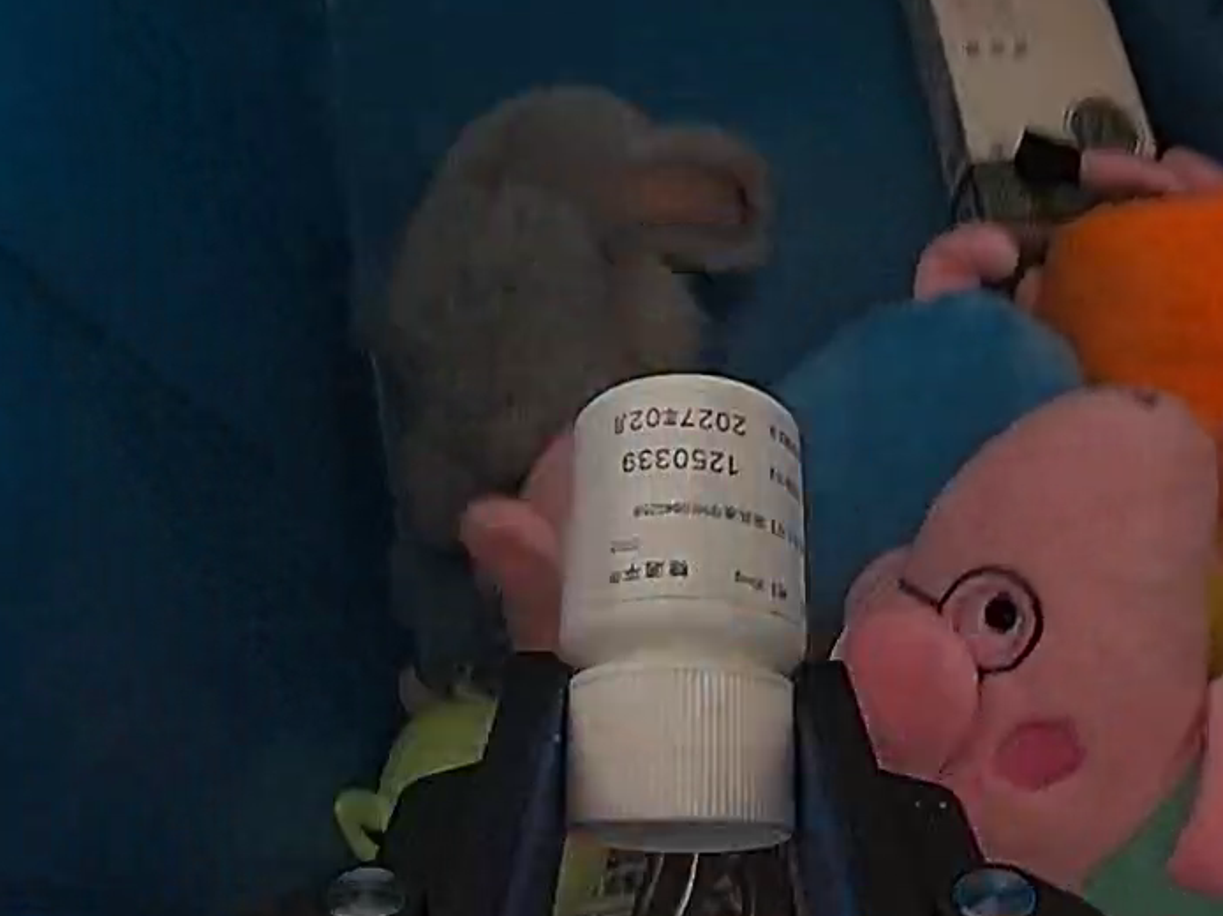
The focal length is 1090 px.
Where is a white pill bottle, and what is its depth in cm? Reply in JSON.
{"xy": [686, 531], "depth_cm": 12.5}
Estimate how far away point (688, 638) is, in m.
0.12
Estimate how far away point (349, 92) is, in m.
0.38
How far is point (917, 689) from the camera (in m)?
0.22
